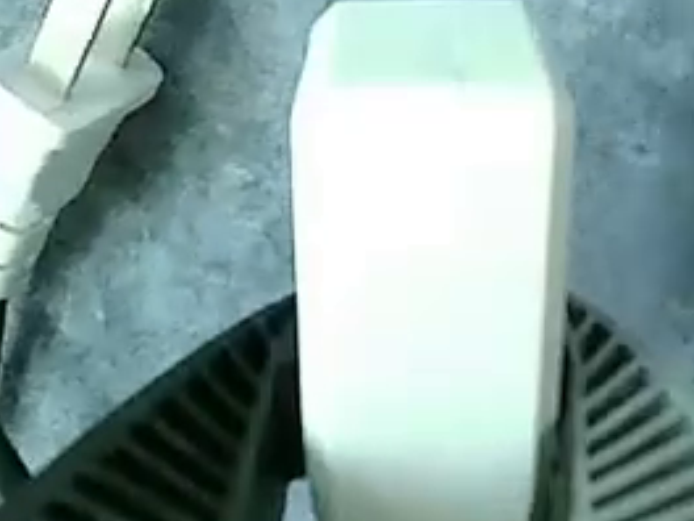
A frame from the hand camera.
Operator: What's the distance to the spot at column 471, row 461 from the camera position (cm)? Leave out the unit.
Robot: 11.0
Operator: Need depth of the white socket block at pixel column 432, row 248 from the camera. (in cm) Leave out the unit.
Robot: 10.0
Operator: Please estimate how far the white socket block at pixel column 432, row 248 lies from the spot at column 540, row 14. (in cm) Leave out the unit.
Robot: 5.6
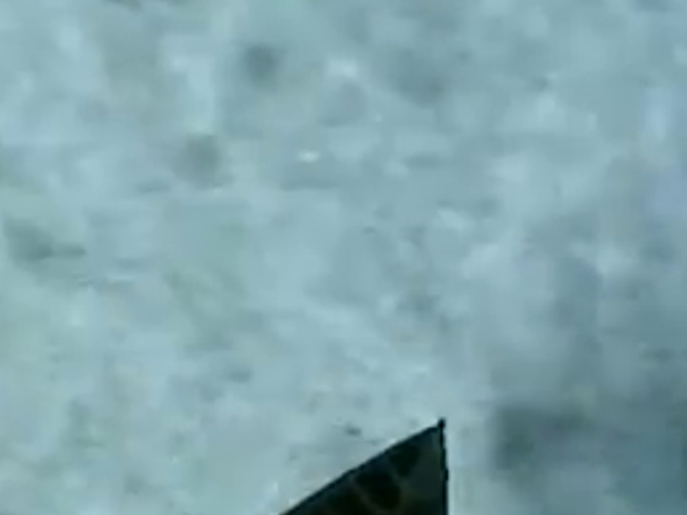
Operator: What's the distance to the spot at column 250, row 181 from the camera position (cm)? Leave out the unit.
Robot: 11.6
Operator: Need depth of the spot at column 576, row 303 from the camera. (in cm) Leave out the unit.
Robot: 11.5
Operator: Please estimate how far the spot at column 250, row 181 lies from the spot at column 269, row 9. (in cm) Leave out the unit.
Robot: 1.6
